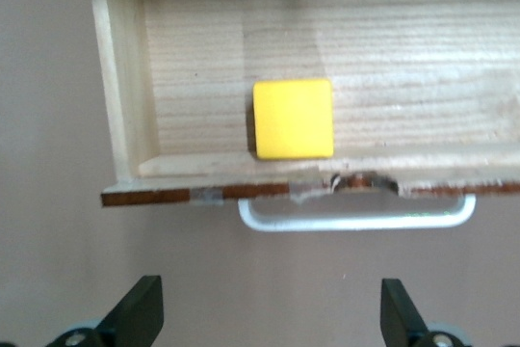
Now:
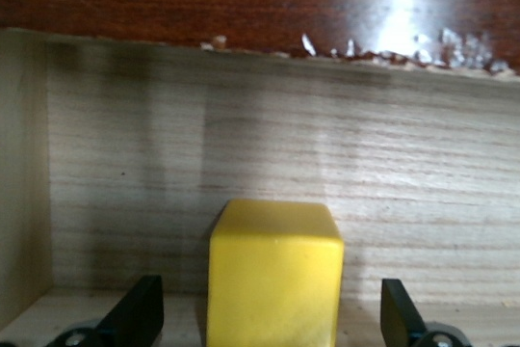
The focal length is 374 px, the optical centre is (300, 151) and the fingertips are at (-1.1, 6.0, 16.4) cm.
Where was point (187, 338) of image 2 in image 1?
[246, 160]
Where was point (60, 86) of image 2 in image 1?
[153, 23]
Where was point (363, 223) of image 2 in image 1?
[354, 91]
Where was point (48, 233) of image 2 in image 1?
[155, 118]
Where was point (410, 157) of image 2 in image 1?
[380, 41]
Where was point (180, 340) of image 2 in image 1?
[243, 161]
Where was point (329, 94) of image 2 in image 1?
[320, 5]
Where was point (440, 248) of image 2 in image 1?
[410, 104]
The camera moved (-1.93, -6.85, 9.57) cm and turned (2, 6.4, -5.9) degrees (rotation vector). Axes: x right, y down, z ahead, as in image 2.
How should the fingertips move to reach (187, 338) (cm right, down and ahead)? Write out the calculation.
Match in image 1: (246, 160)
Lens distortion: small
Corrected for the turn = (246, 160) rotated by (-2, -6.4, 5.9) degrees = (201, 166)
Shift in y = 166 − 338 = -172 px
Pixels from centre = 166 − 151 = 15 px
Depth = (focal length × move down − pixels from centre × move ahead) ÷ shift = (374 × (-6.85) − 15 × 9.57) ÷ (-172) = (-2561.9 − 143.55) ÷ (-172) = -2705.45 ÷ (-172) = 15.7 cm
Right of the camera = (x − centre x) × depth ÷ focal length = (187 − 300) × 15.7 ÷ 374 = -4.7 cm
Down from the camera = (y − centre y) × depth ÷ focal length = (338 − 151) × 15.7 ÷ 374 = 7.9 cm
Offset = (right, down, depth) − fingertips = (-4.7, 7.9, 15.7) − (-1.1, 6.0, 16.4) = (-3.6, 1.9, -0.7) cm
Between the fingers? no
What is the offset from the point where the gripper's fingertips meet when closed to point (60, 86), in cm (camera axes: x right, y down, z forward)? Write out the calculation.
Match in image 1: (153, 23)
Lens distortion: small
Corrected for the turn = (153, 23) rotated by (-2, -6.4, 5.9) degrees = (119, 14)
Shift in y = 14 − 86 = -72 px
Pixels from centre = 14 − 151 = -137 px
Depth = (focal length × move down − pixels from centre × move ahead) ÷ shift = (374 × (-6.85) − (-137) × 9.57) ÷ (-72) = (-2561.9 − (-1311.09)) ÷ (-72) = -1250.81 ÷ (-72) = 17.4 cm
Right of the camera ≈ -11.3 cm
Down from the camera ≈ -3.1 cm
Offset = (right, down, depth) − fingertips = (-11.3, -3.1, 17.4) − (-1.1, 6.0, 16.4) = (-10.2, -9.1, 1.0) cm
Between the fingers? no
